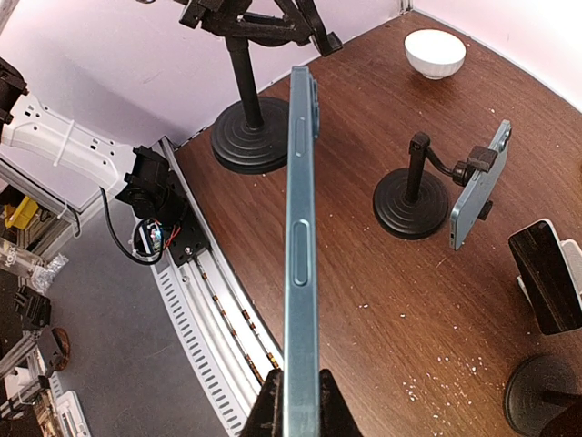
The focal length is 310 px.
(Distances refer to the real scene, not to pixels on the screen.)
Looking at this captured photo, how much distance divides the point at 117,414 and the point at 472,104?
0.833 metres

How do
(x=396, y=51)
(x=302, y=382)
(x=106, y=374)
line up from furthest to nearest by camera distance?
(x=396, y=51) > (x=106, y=374) > (x=302, y=382)

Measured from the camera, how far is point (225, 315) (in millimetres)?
431

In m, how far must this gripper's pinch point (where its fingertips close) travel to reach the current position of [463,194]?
0.223

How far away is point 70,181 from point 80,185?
0.027 m

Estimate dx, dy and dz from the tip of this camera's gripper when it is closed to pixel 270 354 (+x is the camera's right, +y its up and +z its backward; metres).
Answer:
(-0.036, -0.133, -0.298)

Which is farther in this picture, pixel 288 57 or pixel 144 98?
pixel 288 57

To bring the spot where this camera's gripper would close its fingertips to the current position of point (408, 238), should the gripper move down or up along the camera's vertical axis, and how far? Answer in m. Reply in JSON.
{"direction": "up", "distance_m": 0.025}

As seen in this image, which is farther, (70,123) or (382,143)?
(382,143)

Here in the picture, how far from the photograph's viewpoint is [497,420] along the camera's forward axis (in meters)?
0.271

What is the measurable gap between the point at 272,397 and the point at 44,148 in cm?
40.5

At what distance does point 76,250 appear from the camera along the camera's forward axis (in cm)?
56.8

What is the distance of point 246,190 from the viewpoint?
51.5 cm

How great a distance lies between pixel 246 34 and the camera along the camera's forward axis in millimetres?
211

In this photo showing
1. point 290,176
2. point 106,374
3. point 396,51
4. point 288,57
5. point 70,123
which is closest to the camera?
point 290,176

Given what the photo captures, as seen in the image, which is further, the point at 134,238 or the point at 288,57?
the point at 288,57

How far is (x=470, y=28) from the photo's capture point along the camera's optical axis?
0.566m

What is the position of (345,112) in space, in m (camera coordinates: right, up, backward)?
(0.090, 0.189, -0.537)

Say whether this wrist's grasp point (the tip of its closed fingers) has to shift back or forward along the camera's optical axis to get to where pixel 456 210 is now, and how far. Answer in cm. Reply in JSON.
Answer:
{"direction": "forward", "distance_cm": 14.8}

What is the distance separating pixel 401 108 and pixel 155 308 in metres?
0.545

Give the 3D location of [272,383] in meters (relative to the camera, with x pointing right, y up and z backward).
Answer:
(-0.007, -0.048, -0.080)

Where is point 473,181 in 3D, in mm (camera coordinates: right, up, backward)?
(161, 31, -246)

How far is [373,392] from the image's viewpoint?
1.096ft

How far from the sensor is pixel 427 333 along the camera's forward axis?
34.8 centimetres

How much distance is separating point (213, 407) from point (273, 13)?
28.64 inches

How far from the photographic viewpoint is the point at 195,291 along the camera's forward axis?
17.89 inches

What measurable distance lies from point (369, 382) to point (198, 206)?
39.4cm
